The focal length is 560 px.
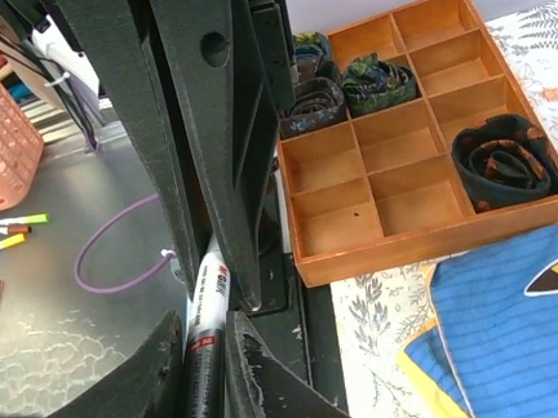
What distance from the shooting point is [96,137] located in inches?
34.48

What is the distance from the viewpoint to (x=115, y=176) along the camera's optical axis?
80.9cm

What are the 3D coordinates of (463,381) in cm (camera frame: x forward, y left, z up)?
(48.6, -15.4, -14.7)

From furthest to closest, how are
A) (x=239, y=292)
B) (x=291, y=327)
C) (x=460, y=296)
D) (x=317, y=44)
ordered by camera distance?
(x=317, y=44) → (x=291, y=327) → (x=460, y=296) → (x=239, y=292)

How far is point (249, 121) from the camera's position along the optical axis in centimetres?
18.9

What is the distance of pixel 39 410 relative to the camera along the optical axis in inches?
23.85

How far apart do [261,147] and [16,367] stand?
1.940 ft

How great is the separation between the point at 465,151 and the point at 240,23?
0.441 meters

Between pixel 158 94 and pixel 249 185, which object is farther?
pixel 249 185

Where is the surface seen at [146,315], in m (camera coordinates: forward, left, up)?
(0.643, 0.158, -0.126)

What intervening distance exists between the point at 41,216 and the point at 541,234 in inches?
25.23

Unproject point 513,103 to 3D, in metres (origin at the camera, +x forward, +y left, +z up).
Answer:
(0.630, -0.243, 0.109)

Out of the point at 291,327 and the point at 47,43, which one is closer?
the point at 47,43

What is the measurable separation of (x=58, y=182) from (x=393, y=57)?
51.3 centimetres

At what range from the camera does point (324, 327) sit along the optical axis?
0.580m

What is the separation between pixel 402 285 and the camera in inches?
22.78

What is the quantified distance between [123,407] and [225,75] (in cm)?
10.6

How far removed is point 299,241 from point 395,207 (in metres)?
0.114

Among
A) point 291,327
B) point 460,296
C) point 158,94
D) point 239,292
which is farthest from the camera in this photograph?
point 291,327

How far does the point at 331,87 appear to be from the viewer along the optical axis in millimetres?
677

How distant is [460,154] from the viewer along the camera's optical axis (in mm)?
573

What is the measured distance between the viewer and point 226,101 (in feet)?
0.532
